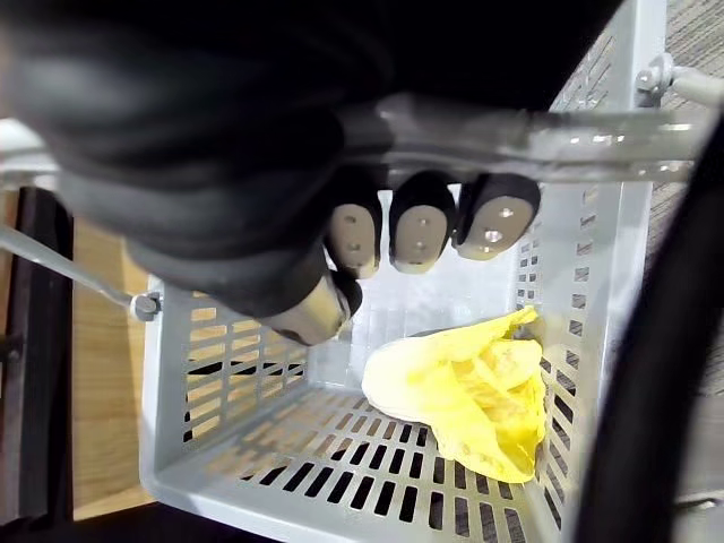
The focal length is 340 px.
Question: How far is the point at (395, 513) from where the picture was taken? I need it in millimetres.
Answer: approx. 209 mm

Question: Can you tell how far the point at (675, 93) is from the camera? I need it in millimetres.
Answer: approx. 128 mm

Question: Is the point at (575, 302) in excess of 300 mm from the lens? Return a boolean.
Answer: false

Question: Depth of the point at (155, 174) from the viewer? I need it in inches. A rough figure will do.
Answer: approx. 2 in

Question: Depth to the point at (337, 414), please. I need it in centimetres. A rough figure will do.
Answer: approx. 31 cm

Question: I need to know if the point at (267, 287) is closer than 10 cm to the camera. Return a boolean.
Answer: true

